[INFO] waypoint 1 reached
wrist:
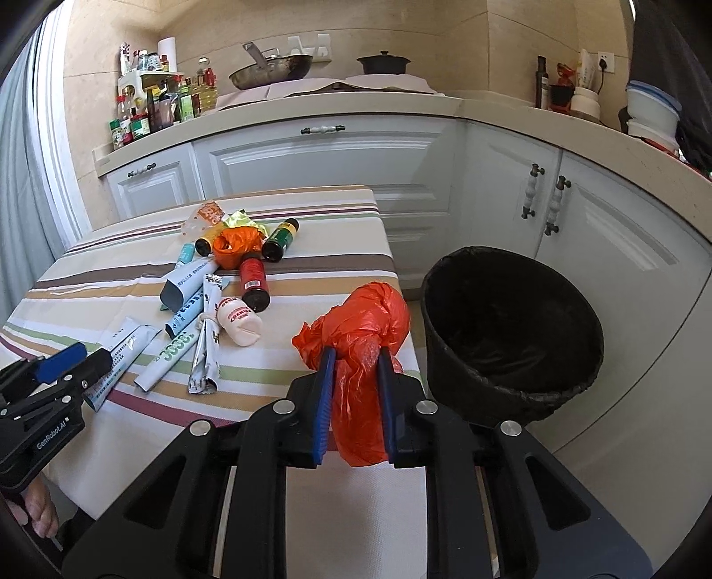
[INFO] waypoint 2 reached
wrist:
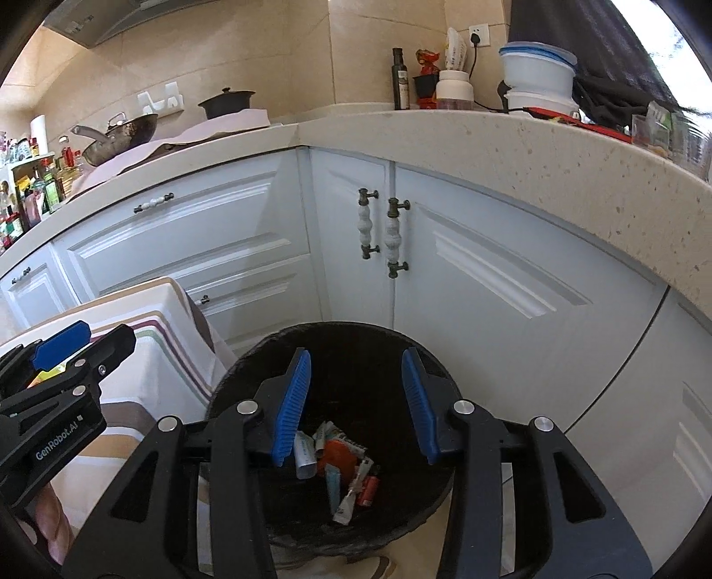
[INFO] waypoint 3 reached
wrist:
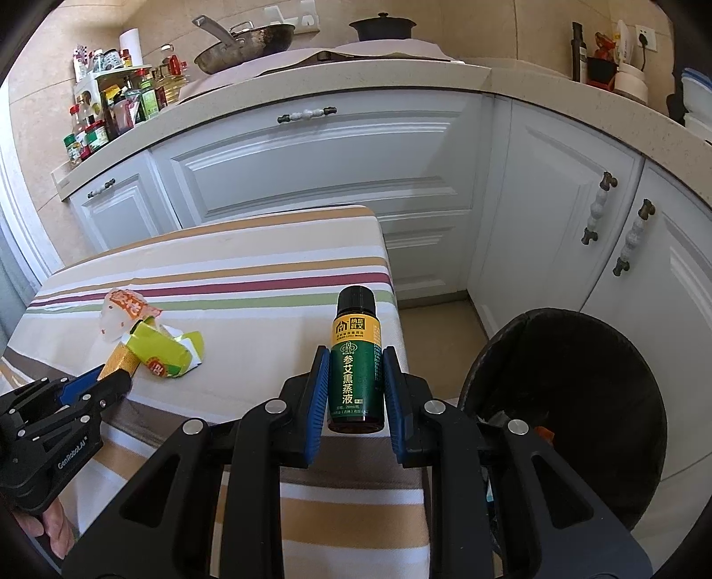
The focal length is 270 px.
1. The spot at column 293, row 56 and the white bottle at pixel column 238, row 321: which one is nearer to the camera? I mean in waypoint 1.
white bottle at pixel column 238, row 321
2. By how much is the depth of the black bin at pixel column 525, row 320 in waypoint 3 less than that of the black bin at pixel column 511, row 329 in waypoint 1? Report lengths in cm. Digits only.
19.0
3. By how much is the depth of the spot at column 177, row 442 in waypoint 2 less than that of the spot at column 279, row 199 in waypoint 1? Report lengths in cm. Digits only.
37.4
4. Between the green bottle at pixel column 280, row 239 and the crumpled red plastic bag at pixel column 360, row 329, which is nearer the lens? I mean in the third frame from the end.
crumpled red plastic bag
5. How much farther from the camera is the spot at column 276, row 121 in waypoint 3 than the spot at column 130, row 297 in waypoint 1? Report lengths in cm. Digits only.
23.7
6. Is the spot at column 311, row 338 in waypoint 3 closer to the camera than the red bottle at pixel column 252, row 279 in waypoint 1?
Yes
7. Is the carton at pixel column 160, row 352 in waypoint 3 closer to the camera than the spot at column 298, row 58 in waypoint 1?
Yes
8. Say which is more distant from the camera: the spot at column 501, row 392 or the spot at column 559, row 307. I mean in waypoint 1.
spot at column 559, row 307
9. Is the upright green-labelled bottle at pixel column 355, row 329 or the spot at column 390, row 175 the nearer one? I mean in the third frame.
upright green-labelled bottle at pixel column 355, row 329
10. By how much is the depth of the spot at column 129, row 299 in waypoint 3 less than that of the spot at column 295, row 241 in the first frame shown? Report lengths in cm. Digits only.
12.7
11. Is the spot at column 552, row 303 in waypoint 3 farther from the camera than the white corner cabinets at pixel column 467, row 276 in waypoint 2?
Yes
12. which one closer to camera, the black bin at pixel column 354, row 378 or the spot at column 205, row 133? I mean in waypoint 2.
black bin at pixel column 354, row 378
